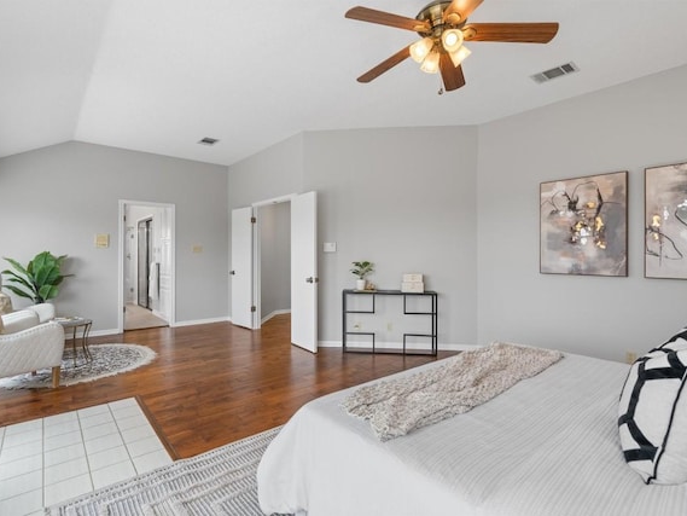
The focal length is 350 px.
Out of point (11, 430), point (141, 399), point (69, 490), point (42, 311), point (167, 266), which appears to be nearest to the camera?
point (69, 490)

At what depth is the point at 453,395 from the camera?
1.49 metres

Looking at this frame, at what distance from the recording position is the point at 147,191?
5.39m

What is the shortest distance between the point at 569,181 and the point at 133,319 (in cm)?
690

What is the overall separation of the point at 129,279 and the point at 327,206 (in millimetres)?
6519

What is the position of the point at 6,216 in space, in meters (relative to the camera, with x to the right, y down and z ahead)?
(-4.44, -0.54, 4.37)

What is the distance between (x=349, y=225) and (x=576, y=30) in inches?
111

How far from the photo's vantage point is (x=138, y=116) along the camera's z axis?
395cm

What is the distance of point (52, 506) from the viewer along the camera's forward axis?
1.60 metres

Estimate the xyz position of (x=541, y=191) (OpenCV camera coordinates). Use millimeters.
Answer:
(2111, -711, 3791)

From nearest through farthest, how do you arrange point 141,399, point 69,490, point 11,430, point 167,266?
1. point 69,490
2. point 11,430
3. point 141,399
4. point 167,266

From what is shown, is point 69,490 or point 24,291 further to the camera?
point 24,291

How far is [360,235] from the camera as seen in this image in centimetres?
451

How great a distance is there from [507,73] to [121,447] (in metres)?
4.12

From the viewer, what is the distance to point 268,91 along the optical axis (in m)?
3.38

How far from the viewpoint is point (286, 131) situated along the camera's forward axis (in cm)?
453

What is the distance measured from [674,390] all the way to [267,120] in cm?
415

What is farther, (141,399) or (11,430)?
(141,399)

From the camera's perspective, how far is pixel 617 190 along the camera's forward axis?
3.30 m

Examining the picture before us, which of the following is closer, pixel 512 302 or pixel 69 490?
pixel 69 490

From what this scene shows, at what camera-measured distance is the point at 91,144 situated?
193 inches

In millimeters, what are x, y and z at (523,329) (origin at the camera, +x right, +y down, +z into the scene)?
(2024, 805, 3995)

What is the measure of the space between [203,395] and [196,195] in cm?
398
